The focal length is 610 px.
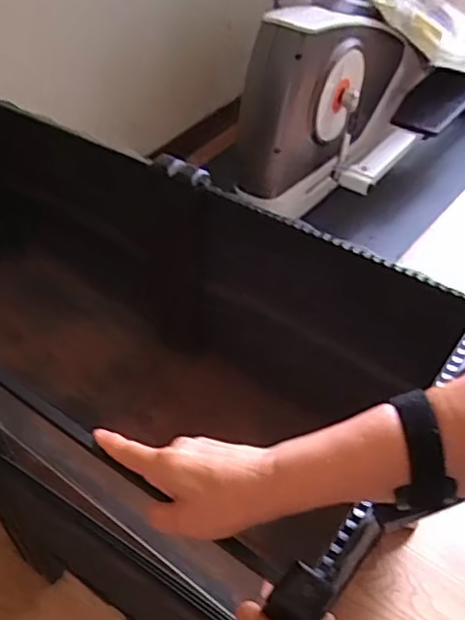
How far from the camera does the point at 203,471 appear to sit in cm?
39.3

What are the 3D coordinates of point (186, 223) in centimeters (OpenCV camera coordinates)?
(-6.1, -10.2, 80.1)

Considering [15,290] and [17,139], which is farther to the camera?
[15,290]

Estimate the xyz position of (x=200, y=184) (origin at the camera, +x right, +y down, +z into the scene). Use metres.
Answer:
(-0.042, -0.143, 0.779)

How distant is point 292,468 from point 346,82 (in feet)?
4.09

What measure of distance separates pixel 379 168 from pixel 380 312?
0.95 m

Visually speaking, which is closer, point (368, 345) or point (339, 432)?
point (339, 432)

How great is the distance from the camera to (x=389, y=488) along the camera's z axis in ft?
1.23

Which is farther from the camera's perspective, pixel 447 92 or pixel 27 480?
pixel 447 92

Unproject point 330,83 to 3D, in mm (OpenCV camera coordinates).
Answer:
(199, -462, 1456)

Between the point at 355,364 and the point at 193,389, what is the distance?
0.25 m

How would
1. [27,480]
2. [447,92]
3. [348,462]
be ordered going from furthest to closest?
[447,92], [27,480], [348,462]

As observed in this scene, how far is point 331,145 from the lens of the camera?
1.54 metres

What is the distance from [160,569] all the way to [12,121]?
65.5cm

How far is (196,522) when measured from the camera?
390 mm

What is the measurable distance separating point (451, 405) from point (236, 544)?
0.17 metres

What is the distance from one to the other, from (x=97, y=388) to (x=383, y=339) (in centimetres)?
44.5

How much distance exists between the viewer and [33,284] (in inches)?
39.31

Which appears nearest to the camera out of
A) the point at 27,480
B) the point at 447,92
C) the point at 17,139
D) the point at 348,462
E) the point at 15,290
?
the point at 348,462

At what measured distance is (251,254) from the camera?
754 millimetres

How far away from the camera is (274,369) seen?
0.86 meters

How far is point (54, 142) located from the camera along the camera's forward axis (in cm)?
86.9

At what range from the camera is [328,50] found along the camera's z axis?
144.0 cm
